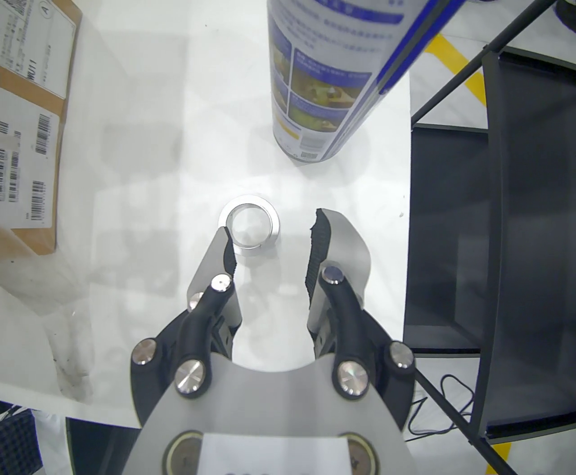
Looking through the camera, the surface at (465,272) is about 70 centimetres away.
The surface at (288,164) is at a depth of 18 centimetres.
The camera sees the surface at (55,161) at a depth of 18 centimetres.
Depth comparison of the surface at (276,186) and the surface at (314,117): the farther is the surface at (276,186).
